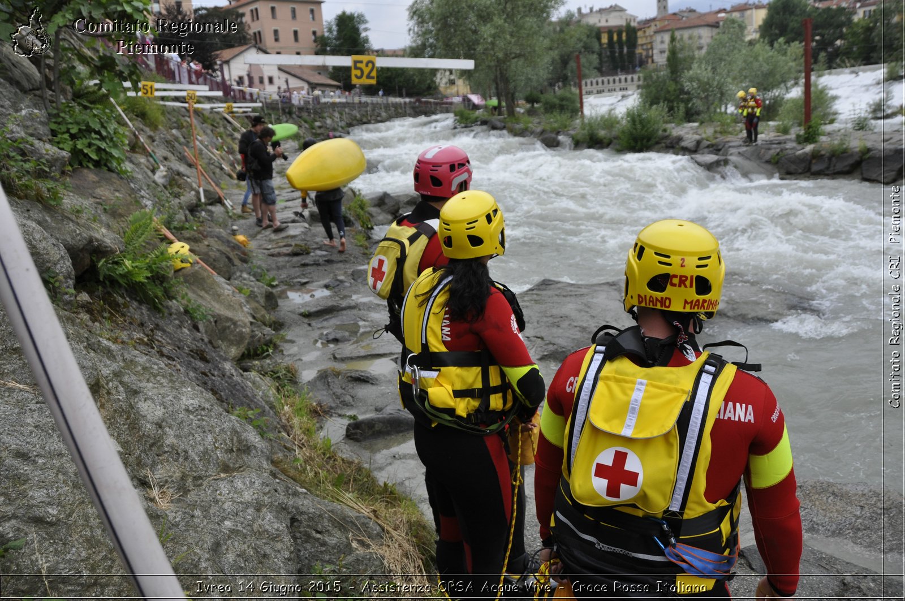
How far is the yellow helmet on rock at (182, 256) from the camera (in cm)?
553.3
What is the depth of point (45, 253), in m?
3.14
